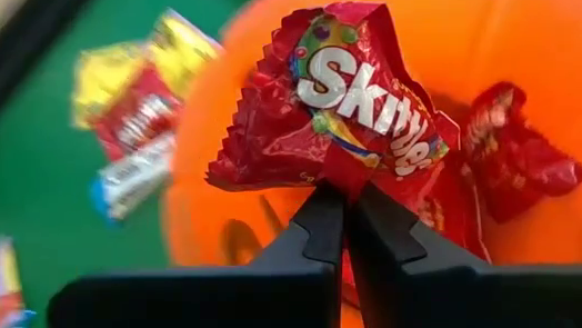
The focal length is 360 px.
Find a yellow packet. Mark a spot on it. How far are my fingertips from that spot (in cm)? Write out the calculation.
Where the fingertips would meet: pixel (347, 189), depth ≈ 10.9 cm
Yellow packet: pixel (181, 49), depth ≈ 32.1 cm
Ahead = object depth - fingertip depth = 32.1 - 10.9 = 21.2 cm
Right of the fingertips ≈ -12.8 cm
Down from the fingertips ≈ -8.9 cm
Distance = √(ahead² + right² + down²) = √(21.2² + (-12.8)² + (-8.9)²) = 26.3 cm
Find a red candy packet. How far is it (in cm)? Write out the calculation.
Location: (527, 171)
Opposite edges: (472, 108), (542, 197)
Size in the image = √((542 - 472)² + (197 - 108)²) = 113 px
True size ≈ 5.7 cm
Distance from the camera = focal length · true size / size in the image = 360 · 5.7 / 113 = 18.2 cm
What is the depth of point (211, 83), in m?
0.16
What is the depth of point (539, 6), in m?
0.14
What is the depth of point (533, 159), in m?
0.17
